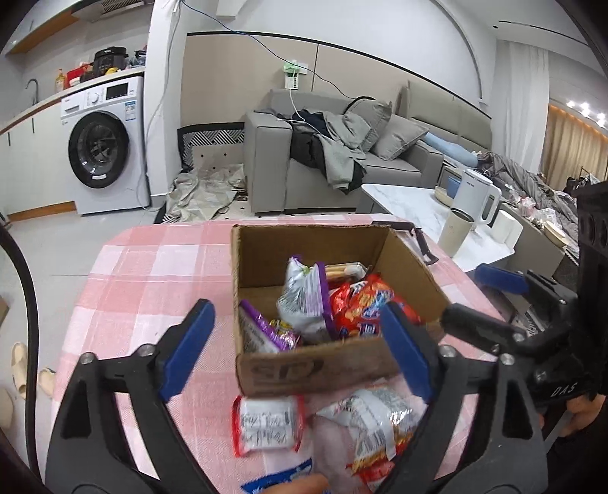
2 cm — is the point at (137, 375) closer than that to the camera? nope
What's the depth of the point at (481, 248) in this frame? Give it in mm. Looks like 730 mm.
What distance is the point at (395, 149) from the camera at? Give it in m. I'd estimate 1.59 m.
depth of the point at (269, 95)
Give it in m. Its depth is about 1.66 m.
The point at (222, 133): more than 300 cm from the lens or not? nope
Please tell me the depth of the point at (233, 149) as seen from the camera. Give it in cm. Roughly 186 cm from the viewpoint.
